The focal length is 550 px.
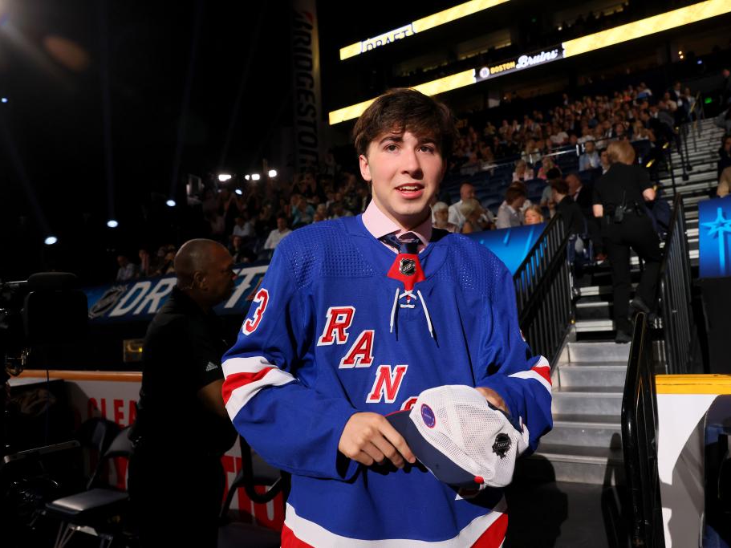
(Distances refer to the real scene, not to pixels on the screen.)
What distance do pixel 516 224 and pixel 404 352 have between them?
641 cm

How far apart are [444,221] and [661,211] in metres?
2.57

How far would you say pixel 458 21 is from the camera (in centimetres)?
2625

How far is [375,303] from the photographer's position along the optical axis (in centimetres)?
120

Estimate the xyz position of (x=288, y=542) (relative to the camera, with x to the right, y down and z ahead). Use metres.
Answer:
(-0.17, 0.59, 1.20)

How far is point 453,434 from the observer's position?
0.96 meters

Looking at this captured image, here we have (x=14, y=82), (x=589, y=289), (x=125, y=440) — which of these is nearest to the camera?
(x=125, y=440)

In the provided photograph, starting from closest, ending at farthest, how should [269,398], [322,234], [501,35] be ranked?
[269,398] < [322,234] < [501,35]

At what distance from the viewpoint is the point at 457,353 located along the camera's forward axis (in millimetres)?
1203

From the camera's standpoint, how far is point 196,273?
2.61 metres

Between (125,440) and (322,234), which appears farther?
(125,440)

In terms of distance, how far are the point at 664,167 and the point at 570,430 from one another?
777cm

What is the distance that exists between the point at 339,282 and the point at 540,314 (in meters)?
4.49

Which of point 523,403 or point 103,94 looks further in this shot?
point 103,94

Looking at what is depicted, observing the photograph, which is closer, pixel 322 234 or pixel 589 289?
pixel 322 234

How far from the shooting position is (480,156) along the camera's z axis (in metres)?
14.9

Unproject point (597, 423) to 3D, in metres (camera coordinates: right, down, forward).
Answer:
(1.95, 1.26, 4.61)

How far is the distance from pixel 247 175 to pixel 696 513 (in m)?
20.4

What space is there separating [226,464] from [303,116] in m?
19.7

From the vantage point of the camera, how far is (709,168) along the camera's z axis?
9980 mm

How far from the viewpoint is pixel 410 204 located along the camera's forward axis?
48.3 inches

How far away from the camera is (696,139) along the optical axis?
12478 millimetres

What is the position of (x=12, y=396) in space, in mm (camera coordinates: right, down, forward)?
(-2517, 875, 3939)
